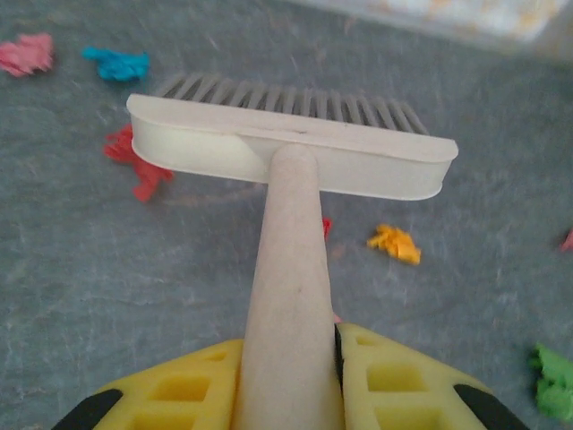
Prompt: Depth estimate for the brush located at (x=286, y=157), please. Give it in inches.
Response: 5.4 inches

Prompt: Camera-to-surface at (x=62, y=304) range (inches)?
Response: 12.4 inches

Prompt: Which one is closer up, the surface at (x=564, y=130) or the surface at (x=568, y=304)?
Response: The surface at (x=568, y=304)

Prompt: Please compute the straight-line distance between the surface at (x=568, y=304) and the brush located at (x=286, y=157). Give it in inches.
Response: 17.7 inches

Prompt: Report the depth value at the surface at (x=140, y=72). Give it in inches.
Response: 15.0 inches

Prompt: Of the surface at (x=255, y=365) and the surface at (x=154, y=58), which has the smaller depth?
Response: The surface at (x=255, y=365)

